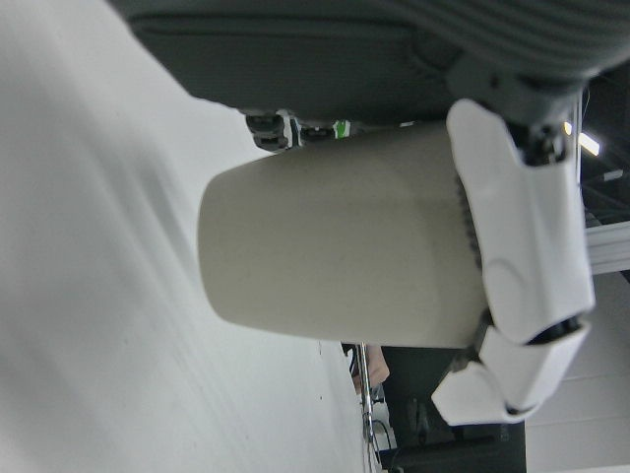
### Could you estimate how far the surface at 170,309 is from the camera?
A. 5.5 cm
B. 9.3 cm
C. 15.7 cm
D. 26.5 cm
D.

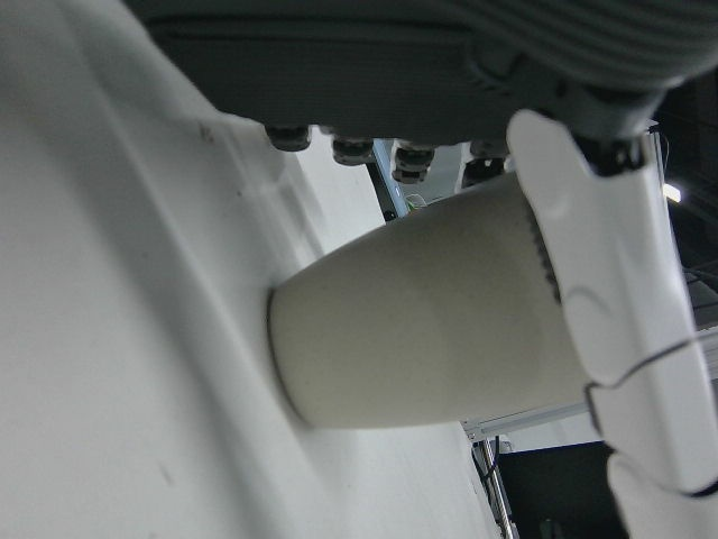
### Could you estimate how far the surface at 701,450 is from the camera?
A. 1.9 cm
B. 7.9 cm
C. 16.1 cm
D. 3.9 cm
B.

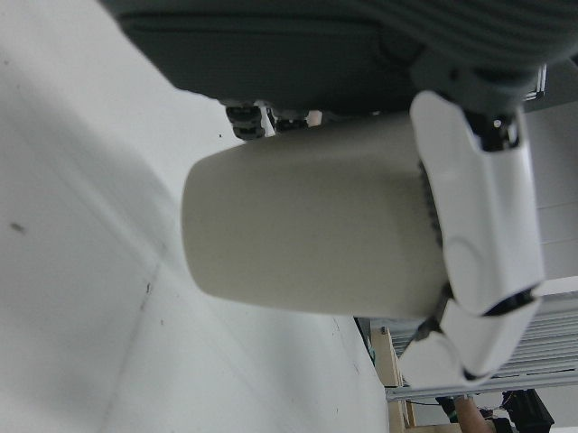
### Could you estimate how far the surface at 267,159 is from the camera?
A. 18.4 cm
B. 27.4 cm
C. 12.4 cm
C.

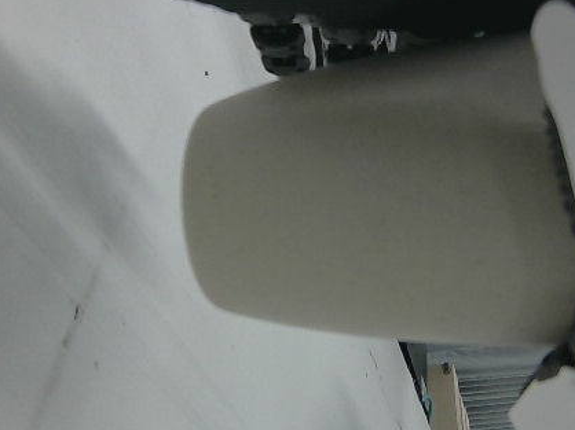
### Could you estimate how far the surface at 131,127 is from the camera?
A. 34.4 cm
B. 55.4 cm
A.

